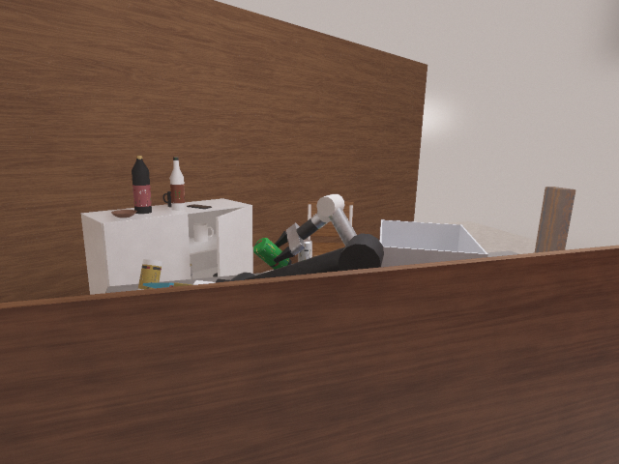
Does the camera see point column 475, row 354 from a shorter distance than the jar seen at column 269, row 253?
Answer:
Yes.
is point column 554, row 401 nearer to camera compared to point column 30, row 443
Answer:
No.
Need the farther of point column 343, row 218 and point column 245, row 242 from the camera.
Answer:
Looks like point column 245, row 242.
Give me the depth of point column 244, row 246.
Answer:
I'd estimate 8 feet.
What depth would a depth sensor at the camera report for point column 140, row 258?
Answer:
That's 7 feet.
